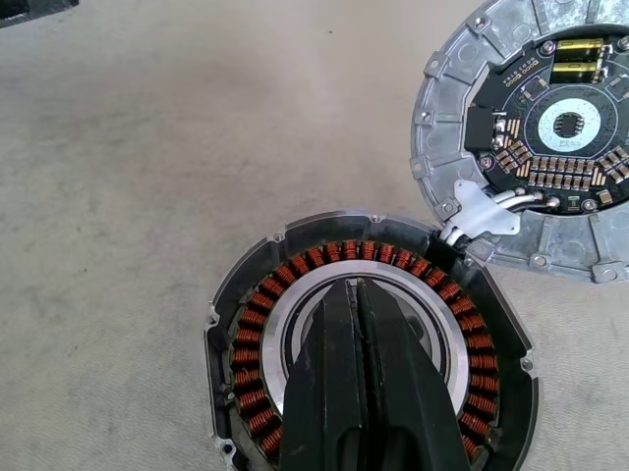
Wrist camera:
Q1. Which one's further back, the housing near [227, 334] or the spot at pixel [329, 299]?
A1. the housing near [227, 334]

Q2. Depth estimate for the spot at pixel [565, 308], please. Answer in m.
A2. 0.133 meters

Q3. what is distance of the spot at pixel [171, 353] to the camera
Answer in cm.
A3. 12.0 centimeters

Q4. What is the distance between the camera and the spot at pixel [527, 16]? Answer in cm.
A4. 10.4 centimeters

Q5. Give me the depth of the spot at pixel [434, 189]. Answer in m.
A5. 0.119 meters

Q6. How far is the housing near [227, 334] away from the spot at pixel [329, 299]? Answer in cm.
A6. 3.8 centimeters

